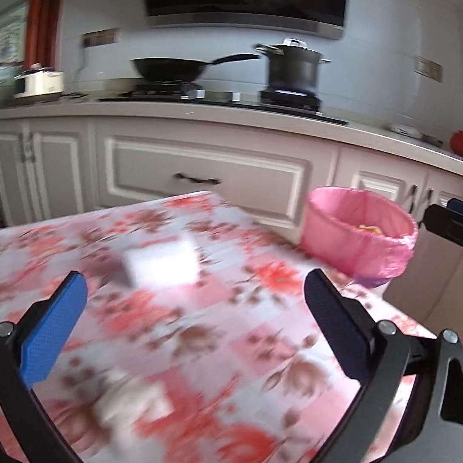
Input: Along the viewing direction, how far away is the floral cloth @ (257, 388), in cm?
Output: The camera is 20.0 centimetres from the floral cloth @ (257, 388).
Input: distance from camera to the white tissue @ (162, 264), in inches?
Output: Depth: 11.8 inches.
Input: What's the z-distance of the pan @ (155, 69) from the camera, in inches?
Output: Approximately 34.2 inches.
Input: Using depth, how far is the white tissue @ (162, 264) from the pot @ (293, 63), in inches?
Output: About 30.0 inches.
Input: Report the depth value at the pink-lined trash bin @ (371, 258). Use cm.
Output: Looks like 34.1 centimetres.
